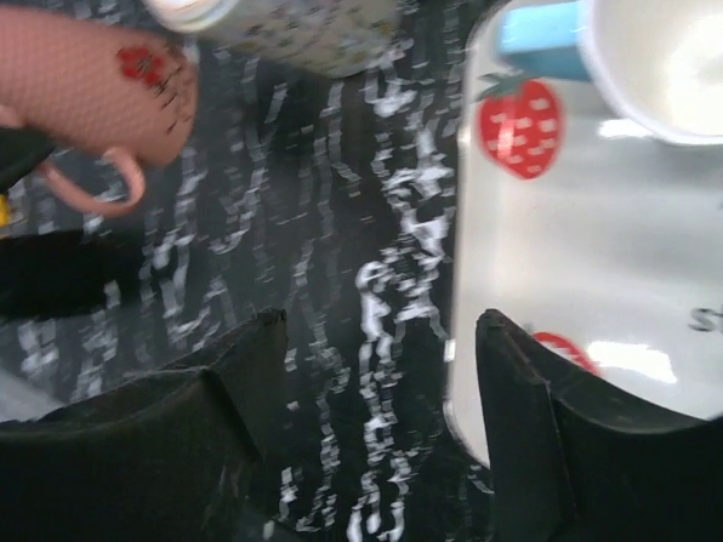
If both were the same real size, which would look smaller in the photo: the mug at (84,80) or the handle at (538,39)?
the mug
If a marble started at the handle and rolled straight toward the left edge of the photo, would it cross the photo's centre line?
yes
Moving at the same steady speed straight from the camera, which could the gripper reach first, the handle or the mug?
the handle
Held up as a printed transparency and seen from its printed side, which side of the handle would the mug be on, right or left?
left
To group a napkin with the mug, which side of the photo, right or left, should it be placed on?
left
